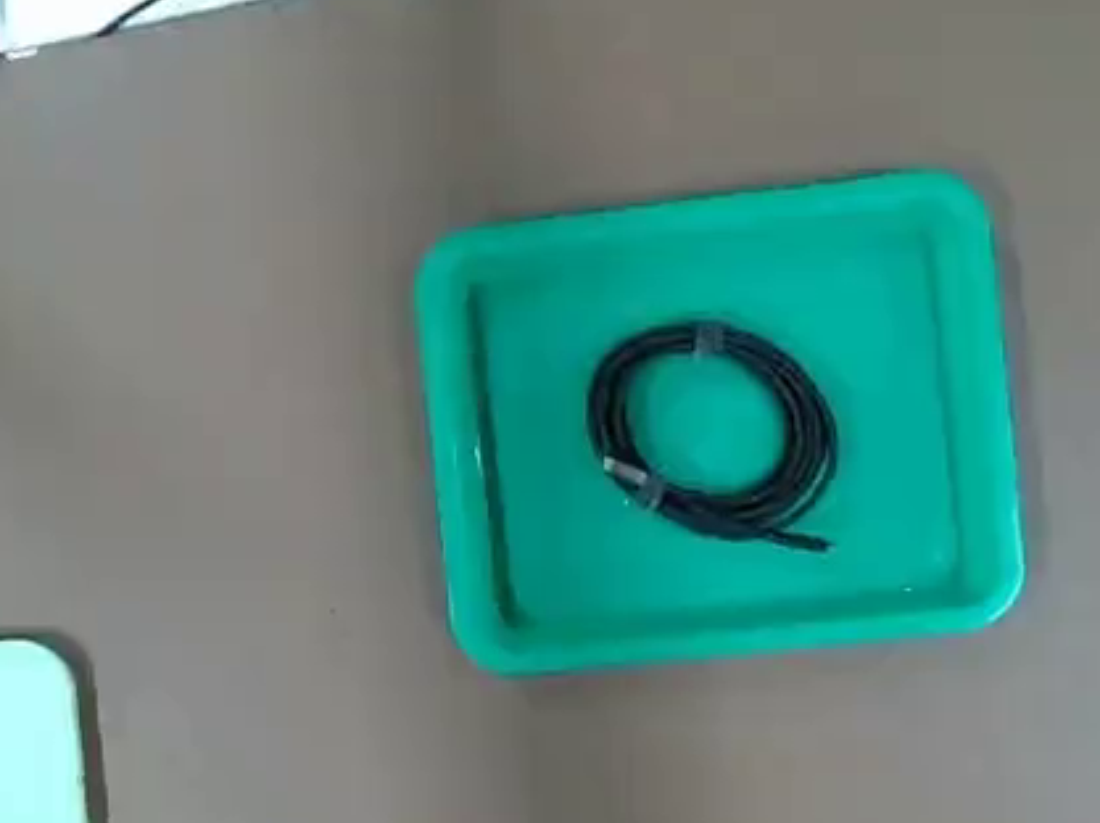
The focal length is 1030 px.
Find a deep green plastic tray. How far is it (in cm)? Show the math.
Location: (863, 273)
Edges: (435, 456), (1006, 393)
Span in pixels = √((1006 - 435)² + (456 - 393)²) = 574 px
True span ≈ 33.3 cm
Depth = focal length · true span / span in pixels = 1030 · 33.3 / 574 = 59.8 cm
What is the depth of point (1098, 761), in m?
0.60
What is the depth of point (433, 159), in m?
0.63
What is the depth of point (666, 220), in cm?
59.8
